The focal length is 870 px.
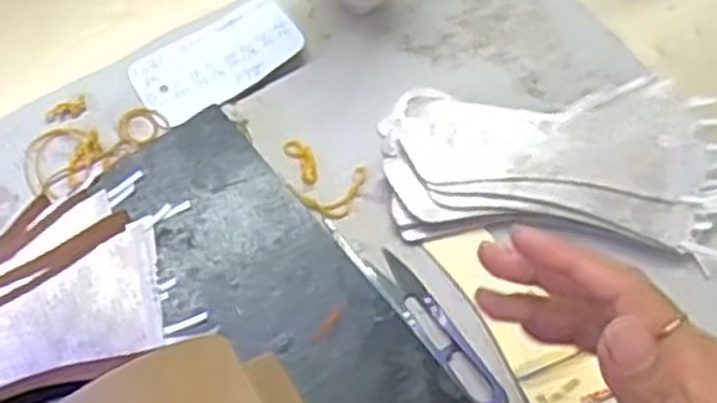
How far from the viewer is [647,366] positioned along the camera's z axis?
0.310 m

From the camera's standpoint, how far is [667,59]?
1.872 ft

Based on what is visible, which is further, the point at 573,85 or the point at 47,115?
the point at 573,85

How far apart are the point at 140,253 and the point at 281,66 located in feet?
0.491

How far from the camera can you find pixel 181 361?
0.310 meters

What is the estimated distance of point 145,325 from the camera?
1.409ft

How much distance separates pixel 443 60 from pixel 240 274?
0.629 ft

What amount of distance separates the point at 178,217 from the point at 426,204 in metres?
0.136

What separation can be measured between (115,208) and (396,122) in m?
0.169

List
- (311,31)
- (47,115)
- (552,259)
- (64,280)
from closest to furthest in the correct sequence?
(552,259) < (64,280) < (47,115) < (311,31)

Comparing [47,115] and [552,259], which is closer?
[552,259]

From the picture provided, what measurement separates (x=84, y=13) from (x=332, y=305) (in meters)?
0.244

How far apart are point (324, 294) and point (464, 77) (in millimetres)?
173

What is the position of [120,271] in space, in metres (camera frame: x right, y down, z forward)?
(-0.121, 0.036, 0.433)

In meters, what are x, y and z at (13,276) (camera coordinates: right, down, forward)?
(-0.171, 0.038, 0.414)

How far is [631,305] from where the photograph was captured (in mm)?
332

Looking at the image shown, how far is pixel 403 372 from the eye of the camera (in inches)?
17.62

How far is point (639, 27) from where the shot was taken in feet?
1.899

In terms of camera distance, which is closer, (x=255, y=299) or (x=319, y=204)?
(x=255, y=299)

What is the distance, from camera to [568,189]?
49.8 cm

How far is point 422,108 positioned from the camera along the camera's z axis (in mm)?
514

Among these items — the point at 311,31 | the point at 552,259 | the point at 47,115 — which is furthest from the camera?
the point at 311,31

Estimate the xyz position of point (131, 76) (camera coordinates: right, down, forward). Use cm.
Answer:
(-13.8, -7.6, 51.1)
